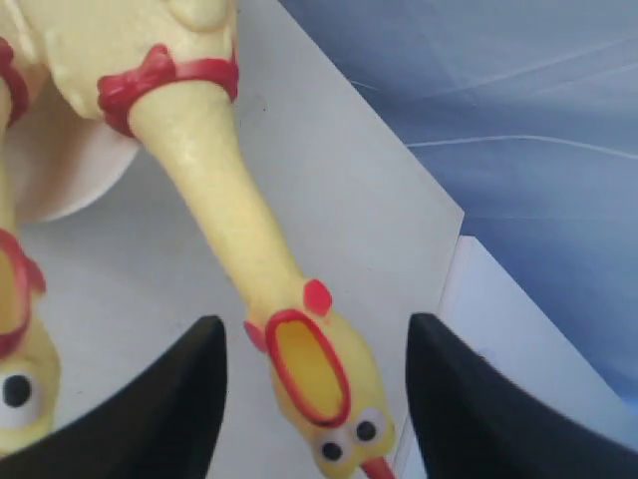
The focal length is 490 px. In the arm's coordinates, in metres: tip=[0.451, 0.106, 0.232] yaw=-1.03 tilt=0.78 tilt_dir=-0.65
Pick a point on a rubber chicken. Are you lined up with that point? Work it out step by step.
Rubber chicken: at (147, 67)
Where the gripper would land, going straight down: (27, 235)
Offset right in the picture ~ -0.007 m (measured parallel to the ground, though from here the point appears right of the landing spot)
Offset up in the picture ~ 0.075 m
Picture right, in the arm's axes = (cos(yaw), sin(yaw)) = (cos(-1.03), sin(-1.03)) = (0.515, -0.857)
Picture up, in the arm's axes = (-sin(yaw), cos(yaw)) = (0.857, 0.515)
Move = offset right * picture right + offset up * picture up = -0.007 * (0.515, -0.857) + 0.075 * (0.857, 0.515) = (0.061, 0.045) m
Target = tip + move = (0.451, 0.106) + (0.061, 0.045) = (0.512, 0.151) m
Length of the move = sqrt(0.061**2 + 0.045**2) = 0.076 m
Lined up (within 0.02 m)? 0.076 >= 0.02, so no
